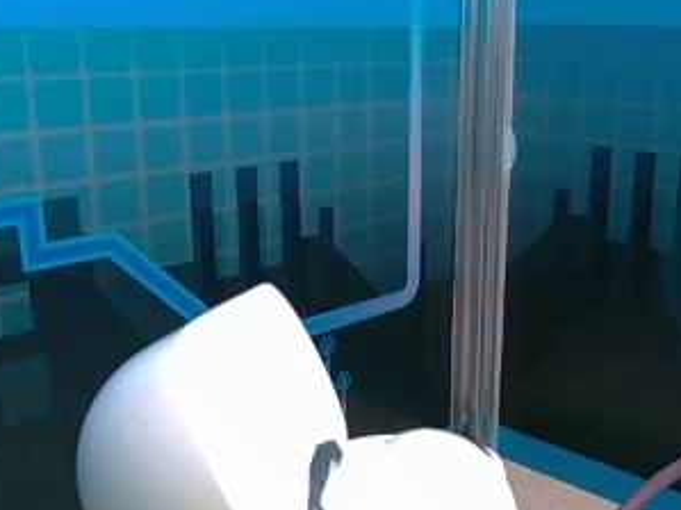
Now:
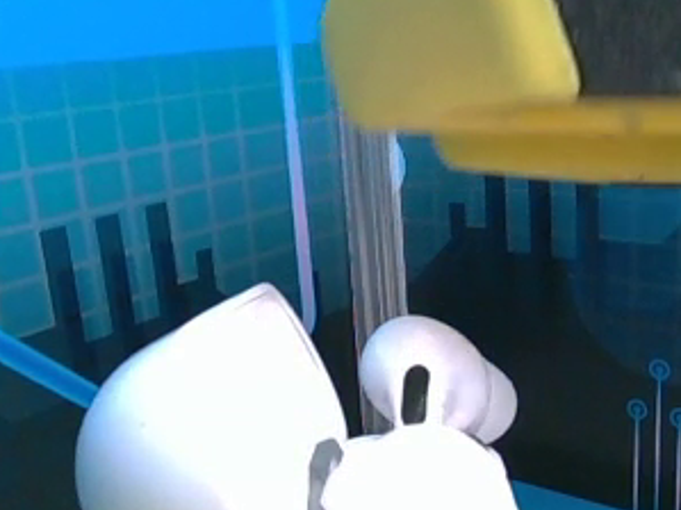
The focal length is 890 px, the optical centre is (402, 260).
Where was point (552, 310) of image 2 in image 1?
[643, 299]
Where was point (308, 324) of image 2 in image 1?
[407, 291]
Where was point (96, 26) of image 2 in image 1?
out of view
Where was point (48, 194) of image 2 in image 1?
[200, 142]
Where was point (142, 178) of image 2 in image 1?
[279, 137]
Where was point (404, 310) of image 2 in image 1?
[501, 286]
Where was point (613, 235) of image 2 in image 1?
out of view
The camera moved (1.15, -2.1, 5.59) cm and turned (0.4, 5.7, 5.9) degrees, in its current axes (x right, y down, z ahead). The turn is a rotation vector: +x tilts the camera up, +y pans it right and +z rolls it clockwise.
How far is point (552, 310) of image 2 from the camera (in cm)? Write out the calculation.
Same point in image 1: (643, 299)
Lens distortion: small
Corrected for the turn = (643, 299) rotated by (-0.4, -5.7, -5.9) degrees = (553, 284)
Disparity in y = 284 - 310 = -26 px
Pixels from centre = 284 - 260 = 24 px
Depth = (focal length · move down - pixels from centre · move ahead) / disparity = (890 · (-2.1) - 24 · 5.59) / (-26) = (-1869 - 134.16) / (-26) = -2003.16 / (-26) = 77.0 cm
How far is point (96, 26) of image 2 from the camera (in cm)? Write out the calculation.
Same point in image 1: out of view, so can't triangulate
Estimated depth ≈ 60.6 cm
